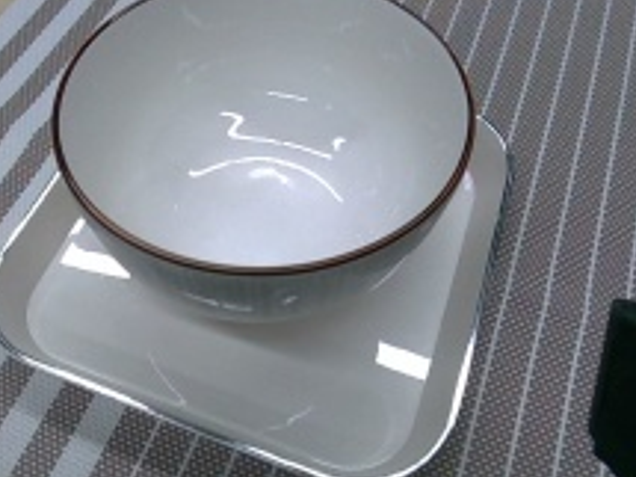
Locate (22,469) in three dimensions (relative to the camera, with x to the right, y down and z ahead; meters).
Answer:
(-0.089, 0.070, 0.181)

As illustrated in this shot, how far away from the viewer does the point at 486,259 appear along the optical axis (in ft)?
0.727

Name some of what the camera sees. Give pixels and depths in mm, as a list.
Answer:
- striped placemat [548,143]: 272 mm
- square white plate [338,395]: 202 mm

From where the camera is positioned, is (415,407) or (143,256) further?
(415,407)

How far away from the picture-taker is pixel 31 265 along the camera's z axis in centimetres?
21.1

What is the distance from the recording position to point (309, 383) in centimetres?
20.3

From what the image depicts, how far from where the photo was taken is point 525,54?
0.302 metres

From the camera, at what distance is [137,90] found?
203 mm

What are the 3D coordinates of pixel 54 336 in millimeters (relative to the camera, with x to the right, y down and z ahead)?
(-88, 33, 204)

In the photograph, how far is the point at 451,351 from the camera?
0.204 m

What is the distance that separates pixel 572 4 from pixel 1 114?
0.265m

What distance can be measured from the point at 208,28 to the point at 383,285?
0.103 m

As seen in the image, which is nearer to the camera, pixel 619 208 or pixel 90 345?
pixel 90 345

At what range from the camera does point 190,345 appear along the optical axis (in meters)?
0.207

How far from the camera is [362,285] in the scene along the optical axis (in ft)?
0.571

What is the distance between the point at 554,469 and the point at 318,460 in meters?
0.070

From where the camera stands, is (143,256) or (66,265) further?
(66,265)

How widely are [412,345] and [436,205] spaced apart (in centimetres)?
6.7
